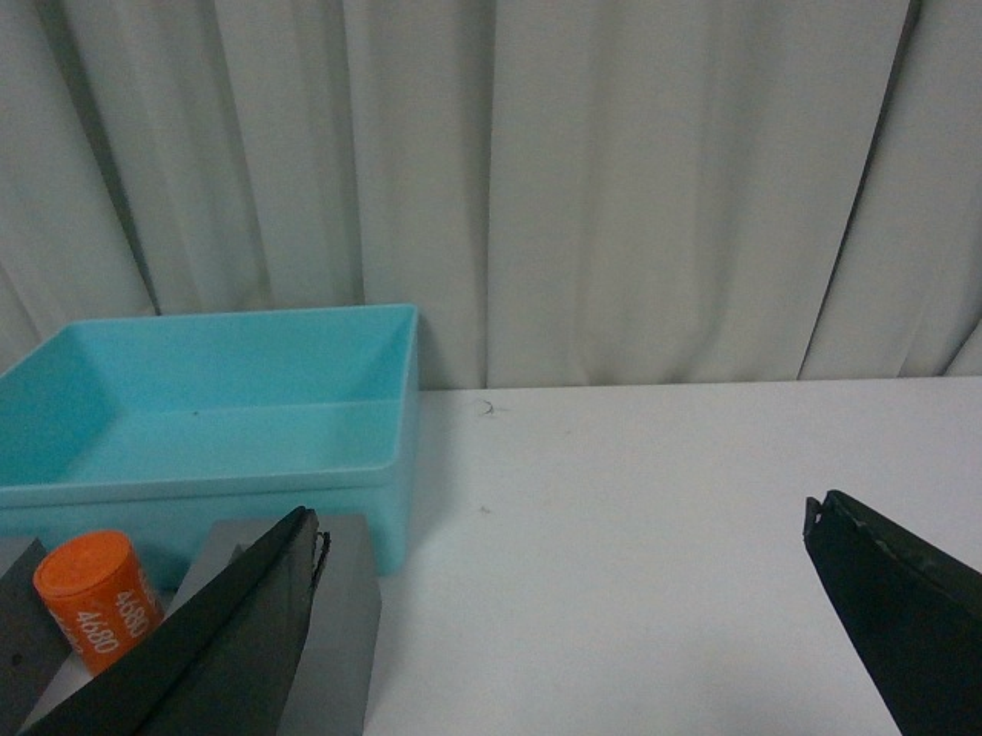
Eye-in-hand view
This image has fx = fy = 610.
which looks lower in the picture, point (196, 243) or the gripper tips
The gripper tips

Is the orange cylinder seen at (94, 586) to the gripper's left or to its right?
Left

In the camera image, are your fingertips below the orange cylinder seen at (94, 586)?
No

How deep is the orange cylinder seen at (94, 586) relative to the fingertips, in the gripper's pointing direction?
5.6 inches

